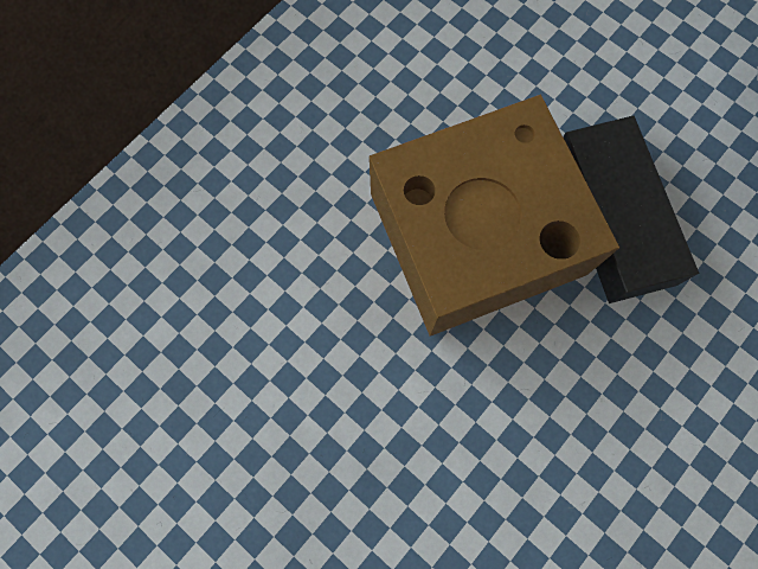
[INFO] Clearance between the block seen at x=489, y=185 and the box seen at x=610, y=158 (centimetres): 0.7cm
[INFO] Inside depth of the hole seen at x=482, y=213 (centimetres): 0.4cm
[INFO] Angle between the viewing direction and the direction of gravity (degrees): 15 deg
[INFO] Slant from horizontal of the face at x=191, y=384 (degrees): 0 deg
